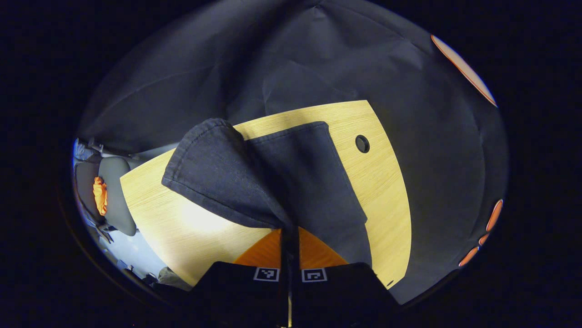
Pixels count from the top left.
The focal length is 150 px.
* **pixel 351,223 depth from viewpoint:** 341 millimetres
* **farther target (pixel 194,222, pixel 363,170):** pixel 363,170
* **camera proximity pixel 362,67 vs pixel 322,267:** pixel 322,267
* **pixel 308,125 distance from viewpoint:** 368 millimetres
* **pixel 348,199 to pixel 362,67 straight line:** 501 millimetres
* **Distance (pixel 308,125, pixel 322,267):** 358 millimetres
